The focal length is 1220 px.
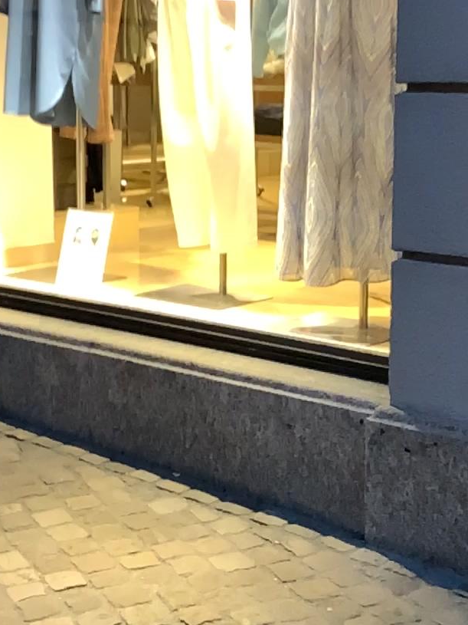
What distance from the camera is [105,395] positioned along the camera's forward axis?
12.2ft

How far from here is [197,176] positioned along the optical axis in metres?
4.05

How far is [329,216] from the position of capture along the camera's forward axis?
140 inches

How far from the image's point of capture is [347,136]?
3.51 m

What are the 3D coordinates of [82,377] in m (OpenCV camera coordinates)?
(-0.46, 0.20, 3.77)

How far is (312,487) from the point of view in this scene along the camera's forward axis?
3.22m

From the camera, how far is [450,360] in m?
2.91

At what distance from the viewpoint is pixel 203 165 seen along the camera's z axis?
4024mm

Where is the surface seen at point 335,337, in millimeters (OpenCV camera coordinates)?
(286, 70, 3461)

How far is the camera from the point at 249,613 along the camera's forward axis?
2.70m

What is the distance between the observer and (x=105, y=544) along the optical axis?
3036 millimetres
